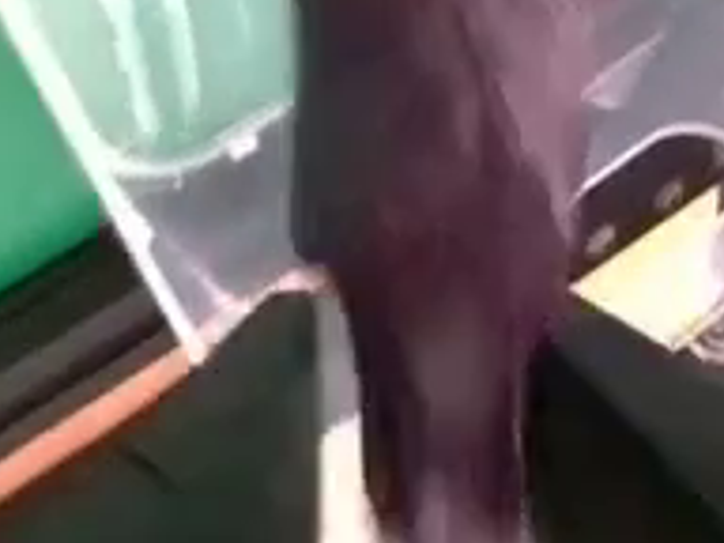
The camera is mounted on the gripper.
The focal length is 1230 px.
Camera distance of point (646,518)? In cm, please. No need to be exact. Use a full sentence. Point (646,518) has a depth from the camera of 8 cm.
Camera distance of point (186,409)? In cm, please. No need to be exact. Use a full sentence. Point (186,409) has a depth from the camera of 8 cm.
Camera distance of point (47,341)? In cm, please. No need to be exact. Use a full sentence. Point (47,341) has a depth from the camera of 22 cm.
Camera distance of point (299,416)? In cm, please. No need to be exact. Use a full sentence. Point (299,416) has a depth from the camera of 9 cm.
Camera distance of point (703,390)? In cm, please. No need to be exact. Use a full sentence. Point (703,390) has a depth from the camera of 8 cm.
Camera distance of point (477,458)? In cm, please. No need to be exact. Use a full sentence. Point (477,458) has a depth from the camera of 10 cm.
